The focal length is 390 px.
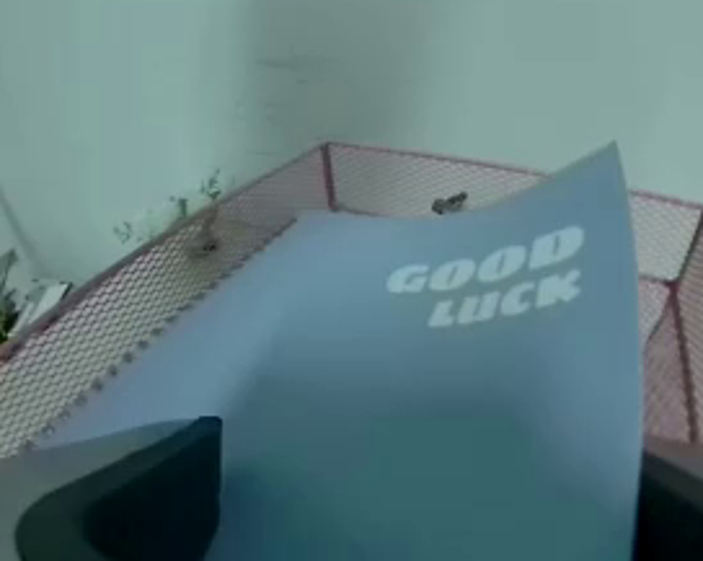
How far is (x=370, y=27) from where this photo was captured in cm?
35.0

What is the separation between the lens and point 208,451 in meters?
0.078

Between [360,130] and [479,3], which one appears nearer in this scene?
[479,3]

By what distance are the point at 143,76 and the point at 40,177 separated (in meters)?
0.457

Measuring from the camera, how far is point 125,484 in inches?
2.16

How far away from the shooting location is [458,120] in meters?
0.372

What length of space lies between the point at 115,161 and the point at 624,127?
2.502 feet

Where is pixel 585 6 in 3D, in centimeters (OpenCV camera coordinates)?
(20.4, -24.1, 25.8)

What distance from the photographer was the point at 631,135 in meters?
0.307

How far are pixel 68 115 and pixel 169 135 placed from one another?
0.270 m

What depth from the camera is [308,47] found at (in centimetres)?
38.8

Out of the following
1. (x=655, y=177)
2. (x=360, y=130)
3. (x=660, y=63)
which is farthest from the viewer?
(x=360, y=130)

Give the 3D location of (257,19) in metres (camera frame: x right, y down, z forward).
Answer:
(-0.115, -0.297, 0.388)

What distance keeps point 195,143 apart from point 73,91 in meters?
0.294

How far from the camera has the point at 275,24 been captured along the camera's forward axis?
1.263 feet

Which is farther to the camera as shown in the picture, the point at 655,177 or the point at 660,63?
the point at 655,177

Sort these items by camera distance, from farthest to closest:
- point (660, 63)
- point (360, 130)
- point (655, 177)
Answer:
point (360, 130)
point (655, 177)
point (660, 63)

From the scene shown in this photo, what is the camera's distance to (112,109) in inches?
22.05

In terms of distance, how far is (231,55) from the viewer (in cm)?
42.9

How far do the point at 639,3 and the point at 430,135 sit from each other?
24.3cm

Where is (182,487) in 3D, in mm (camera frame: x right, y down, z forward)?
(-32, 39, 68)

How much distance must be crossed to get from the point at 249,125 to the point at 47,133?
51.6 cm

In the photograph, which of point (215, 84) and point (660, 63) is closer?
point (660, 63)
